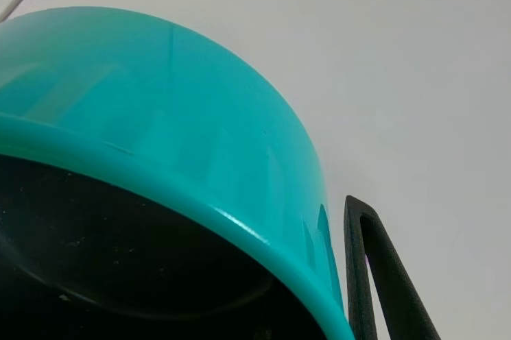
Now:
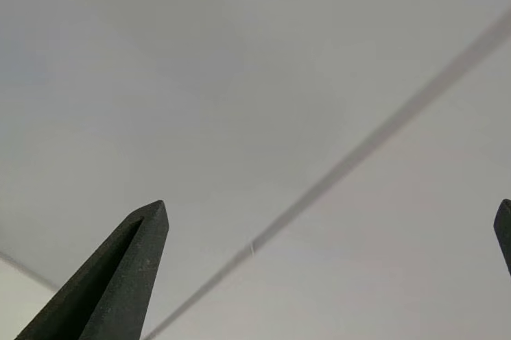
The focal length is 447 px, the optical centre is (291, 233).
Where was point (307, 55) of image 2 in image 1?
out of view
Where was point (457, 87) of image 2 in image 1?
out of view
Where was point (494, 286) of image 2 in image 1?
out of view
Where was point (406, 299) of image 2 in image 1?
out of view
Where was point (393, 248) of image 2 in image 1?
out of view
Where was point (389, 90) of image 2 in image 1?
out of view
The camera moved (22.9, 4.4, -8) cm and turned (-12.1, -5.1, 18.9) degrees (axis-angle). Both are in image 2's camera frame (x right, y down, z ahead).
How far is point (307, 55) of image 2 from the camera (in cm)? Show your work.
Match in image 1: out of view, so can't triangulate
Depth ≈ 25.0 cm
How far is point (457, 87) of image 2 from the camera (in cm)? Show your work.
Match in image 1: out of view, so can't triangulate
Depth ≈ 24.2 cm
